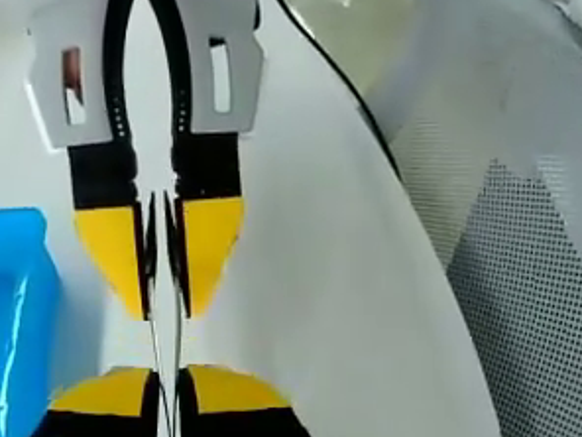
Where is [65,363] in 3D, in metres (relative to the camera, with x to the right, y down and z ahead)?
(-0.111, 0.079, 0.184)

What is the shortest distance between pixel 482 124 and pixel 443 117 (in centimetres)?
3.7

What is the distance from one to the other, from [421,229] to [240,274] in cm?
12.9

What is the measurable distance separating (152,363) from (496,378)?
213mm

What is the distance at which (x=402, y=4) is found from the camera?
3.03 meters

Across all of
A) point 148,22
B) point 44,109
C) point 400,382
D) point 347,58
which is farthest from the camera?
point 347,58

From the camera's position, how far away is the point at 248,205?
27.6 cm

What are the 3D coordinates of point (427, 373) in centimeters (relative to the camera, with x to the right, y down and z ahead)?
(8.0, 8.4, 21.1)

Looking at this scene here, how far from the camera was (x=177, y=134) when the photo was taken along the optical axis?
13.0 centimetres

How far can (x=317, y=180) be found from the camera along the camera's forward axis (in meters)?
0.30

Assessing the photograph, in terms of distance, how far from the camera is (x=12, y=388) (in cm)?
13.2

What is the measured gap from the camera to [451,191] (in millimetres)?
296

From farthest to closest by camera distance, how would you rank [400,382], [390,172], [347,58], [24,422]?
[347,58]
[390,172]
[400,382]
[24,422]

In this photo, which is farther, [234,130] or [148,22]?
[148,22]

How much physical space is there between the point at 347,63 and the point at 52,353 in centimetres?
227.2

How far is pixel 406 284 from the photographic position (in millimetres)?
249

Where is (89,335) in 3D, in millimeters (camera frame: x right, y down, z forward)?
(-104, 65, 197)

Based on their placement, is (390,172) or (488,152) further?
(390,172)

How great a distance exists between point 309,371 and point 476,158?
0.611 ft

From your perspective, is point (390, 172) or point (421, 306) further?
point (390, 172)

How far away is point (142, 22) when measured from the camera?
0.47 metres

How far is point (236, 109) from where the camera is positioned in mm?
134
